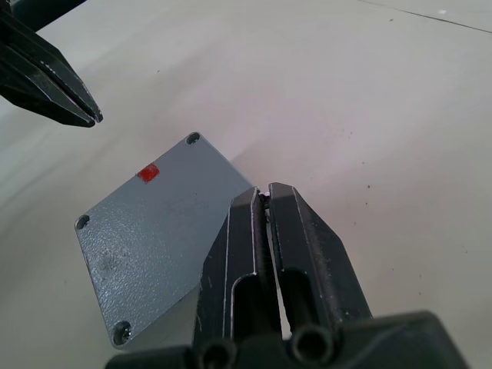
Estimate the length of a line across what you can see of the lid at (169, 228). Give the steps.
Physical size ~ 7.4 cm
Edge pixels: (94, 288), (241, 173)
Size in pixels = sqrt((241 - 94)**2 + (288 - 173)**2) = 187 px
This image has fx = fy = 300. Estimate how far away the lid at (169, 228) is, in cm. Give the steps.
Distance from the camera = focal length * physical size / size in pixels = 300 * 7.4 / 187 = 11.9 cm
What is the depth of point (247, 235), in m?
0.073
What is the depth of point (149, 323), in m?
0.102
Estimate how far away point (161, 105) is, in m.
0.234
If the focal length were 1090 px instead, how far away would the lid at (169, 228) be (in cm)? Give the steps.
Distance from the camera = focal length * physical size / size in pixels = 1090 * 7.4 / 187 = 43.1 cm
